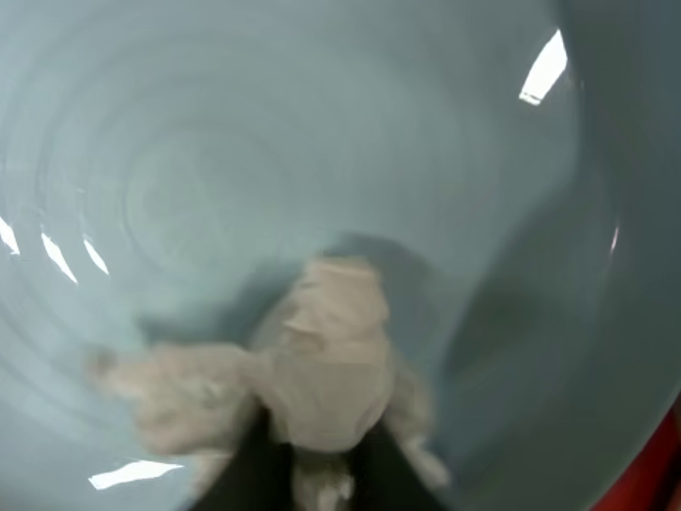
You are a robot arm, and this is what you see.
Looking at this photo, what's the depth of the point at [430, 378]? [inches]
Answer:
4.2 inches
Depth to the point at [287, 301], please. [inches]
Answer:
3.8 inches
From this vantage point, how far off is the point at [361, 200]? [inches]
Answer:
3.8 inches
Straight-line distance, the point at [287, 301] to the point at [478, 457]? [inches]
Answer:
2.4 inches
distance from camera to the point at [416, 108]? [inches]
Answer:
3.7 inches
In the actual world, the point at [361, 200] is how far from the point at [214, 392]? [inches]
Answer:
2.0 inches
